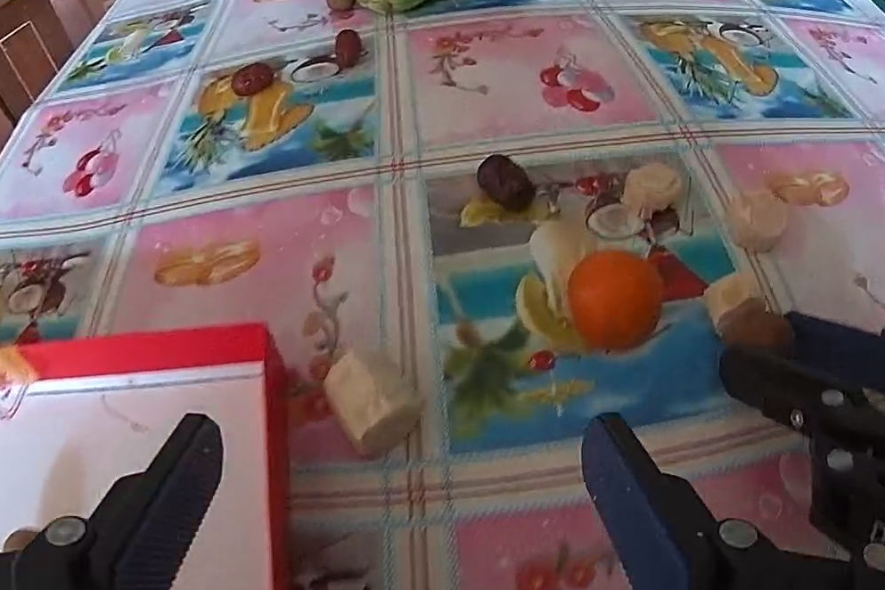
### If this image were displayed mirrored, would the round brown fruit @ (x=259, y=75) show up on the right or left half?
[A] left
[B] right
[B]

### Would lifting the round brown fruit @ (x=259, y=75) straight up in the picture leave it on the right side of the image?
[A] yes
[B] no
[B]

### Suppose someone stood far beyond both objects, looking straight back toward the camera. Which would be nearer to them, the round brown fruit @ (x=259, y=75) or the beige cube @ (x=372, y=405)?
[A] the round brown fruit
[B] the beige cube
[A]

### Suppose the beige cube @ (x=372, y=405) and the round brown fruit @ (x=259, y=75) were aligned directly in front of the lens, one behind the other. Which would be hidden, the round brown fruit @ (x=259, y=75) or the beige cube @ (x=372, y=405)?
[A] the round brown fruit
[B] the beige cube
[A]

